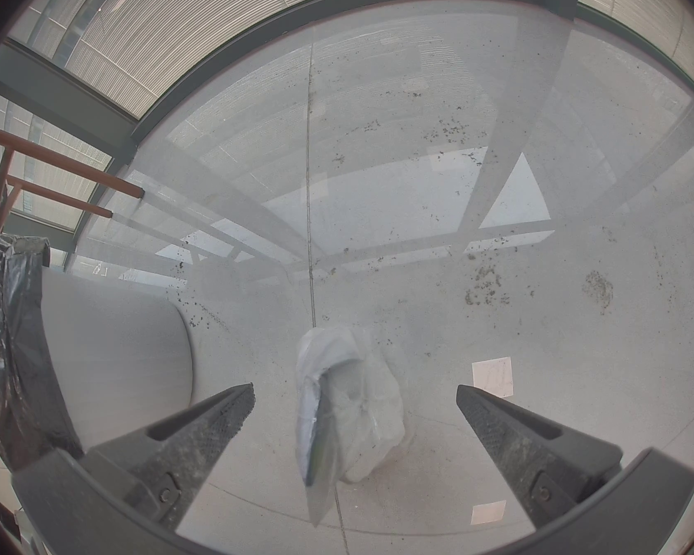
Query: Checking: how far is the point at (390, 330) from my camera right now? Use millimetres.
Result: 158mm
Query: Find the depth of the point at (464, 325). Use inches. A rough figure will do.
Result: 6in
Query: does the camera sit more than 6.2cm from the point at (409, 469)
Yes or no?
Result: yes
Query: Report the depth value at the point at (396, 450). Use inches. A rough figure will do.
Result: 5in
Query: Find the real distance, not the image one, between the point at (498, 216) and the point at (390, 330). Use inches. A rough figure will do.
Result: 5in
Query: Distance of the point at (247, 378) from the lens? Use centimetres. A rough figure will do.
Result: 19cm
